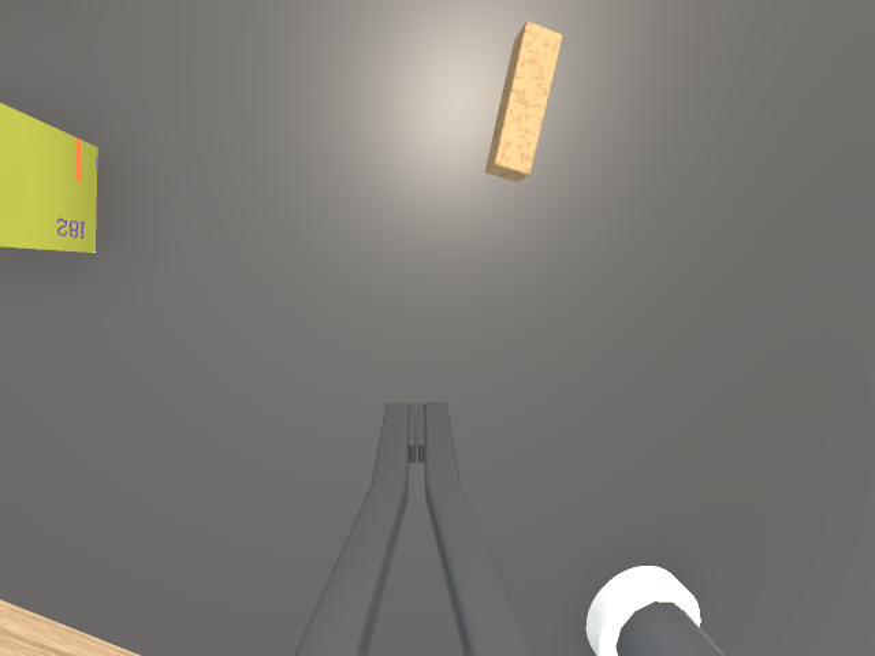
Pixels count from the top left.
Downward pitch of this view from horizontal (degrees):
77°
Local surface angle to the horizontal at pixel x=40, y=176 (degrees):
90°
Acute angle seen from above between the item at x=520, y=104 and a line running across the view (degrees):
78°
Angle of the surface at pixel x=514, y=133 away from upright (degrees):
90°
